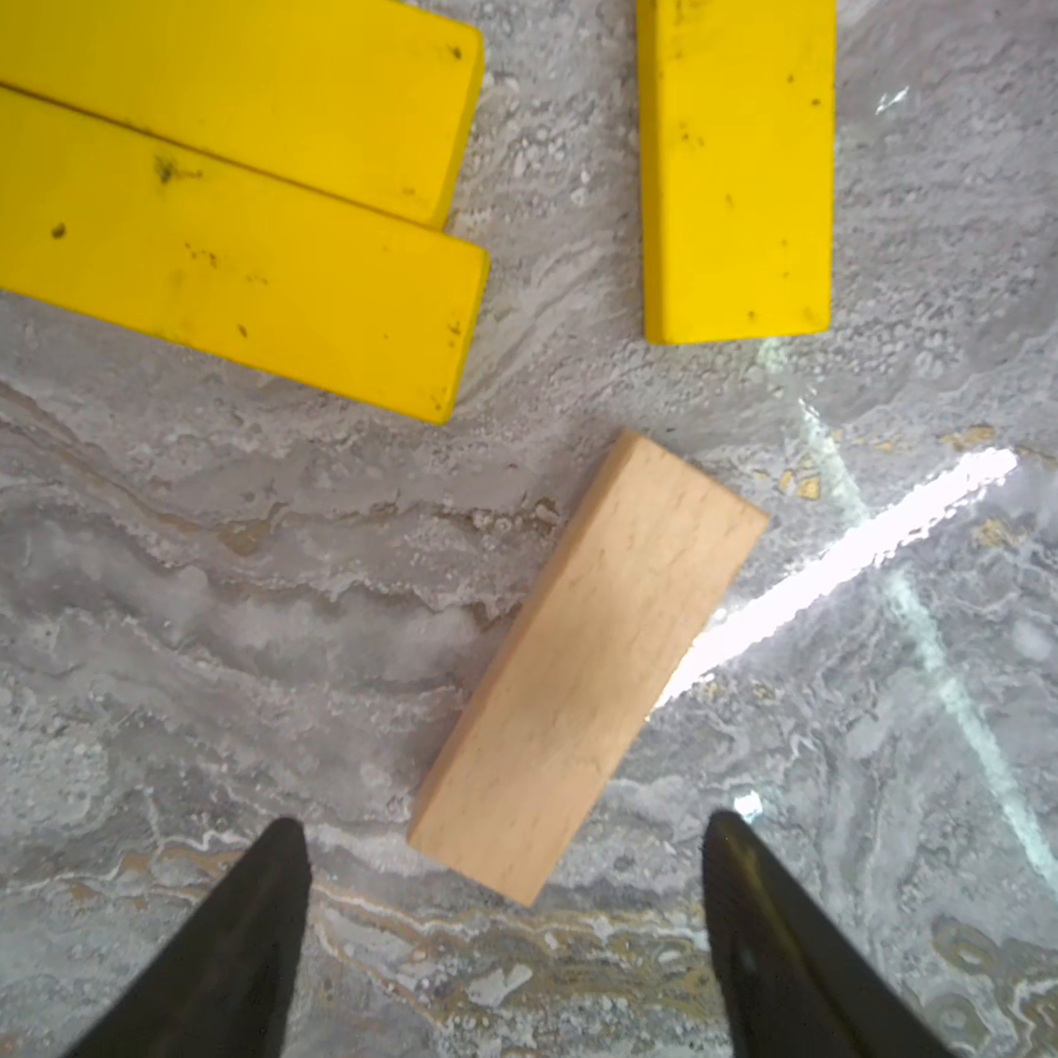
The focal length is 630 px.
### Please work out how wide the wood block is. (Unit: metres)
0.032

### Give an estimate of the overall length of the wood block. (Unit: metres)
0.090

